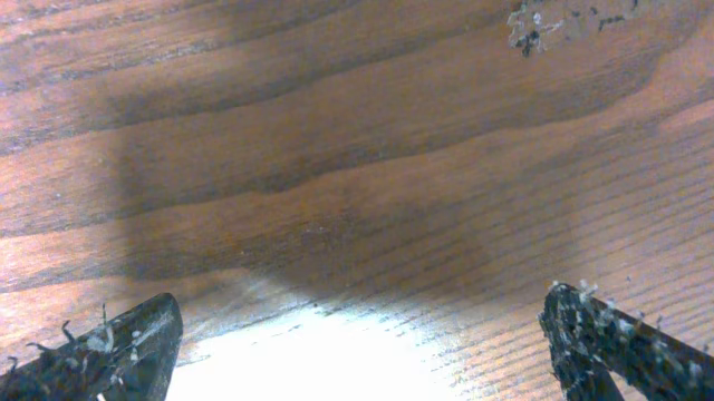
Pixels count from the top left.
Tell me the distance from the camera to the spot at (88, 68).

about 9.8 cm

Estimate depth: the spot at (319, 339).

about 11.1 cm

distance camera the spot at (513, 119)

about 11.2 cm

